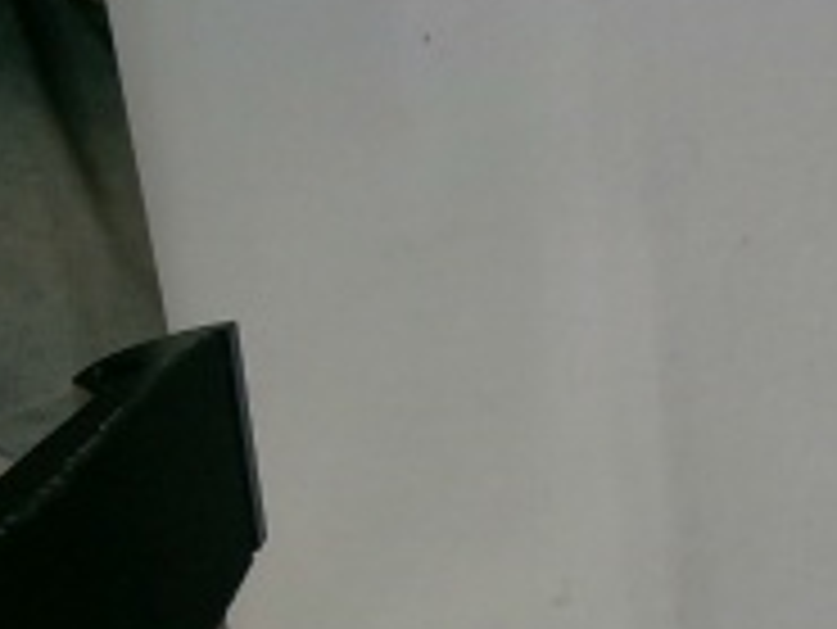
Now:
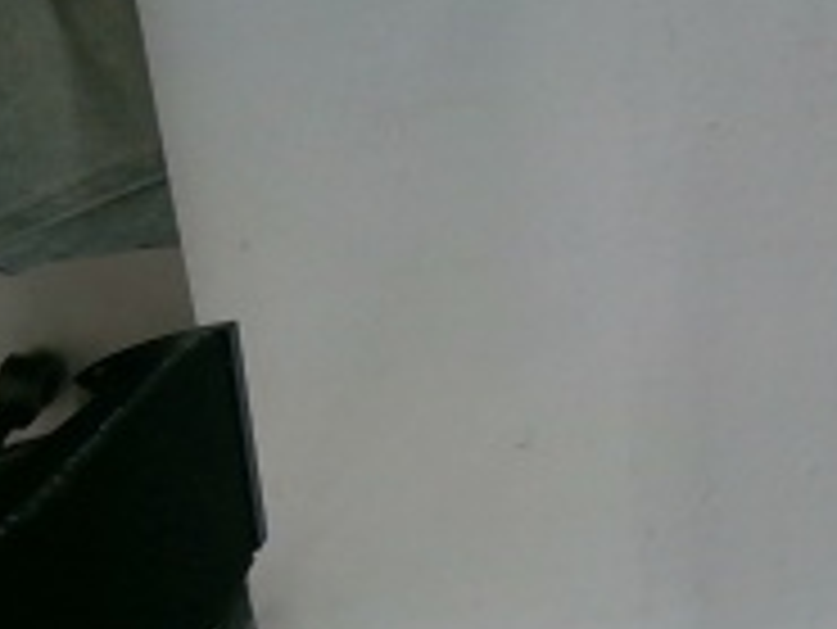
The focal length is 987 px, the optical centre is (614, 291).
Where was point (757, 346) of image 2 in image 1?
[808, 472]
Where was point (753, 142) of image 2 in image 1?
[788, 252]
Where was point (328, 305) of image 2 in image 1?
[337, 453]
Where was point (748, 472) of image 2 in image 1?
[808, 614]
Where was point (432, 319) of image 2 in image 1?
[451, 462]
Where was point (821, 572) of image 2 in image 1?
out of view
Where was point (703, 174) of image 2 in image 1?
[737, 288]
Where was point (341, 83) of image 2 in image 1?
[346, 214]
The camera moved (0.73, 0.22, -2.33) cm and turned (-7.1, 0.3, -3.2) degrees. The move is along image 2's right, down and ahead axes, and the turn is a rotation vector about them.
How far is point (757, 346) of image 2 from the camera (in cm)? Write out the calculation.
Match in image 1: (808, 472)
Lens distortion: small
With the camera's turn undone = (808, 472) rotated by (7.1, -0.3, 3.2) degrees = (793, 358)
Shift in x = 793 − 757 = 36 px
Pixels from centre = 793 − 614 = 179 px
Depth = (focal length × move right − pixels from centre × move ahead) / shift = (987 × 0.73 − 179 × (-2.33)) / 36 = (720.51 − (-417.07)) / 36 = 1137.58 / 36 = 31.6 cm
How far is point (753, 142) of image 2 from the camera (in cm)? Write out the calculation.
Match in image 1: (788, 252)
Lens distortion: small
With the camera's turn undone = (788, 252) rotated by (7.1, -0.3, 3.2) degrees = (790, 138)
Shift in x = 790 − 753 = 37 px
Pixels from centre = 790 − 614 = 176 px
Depth = (focal length × move right − pixels from centre × move ahead) / shift = (987 × 0.73 − 176 × (-2.33)) / 37 = (720.51 − (-410.08)) / 37 = 1130.59 / 37 = 30.6 cm
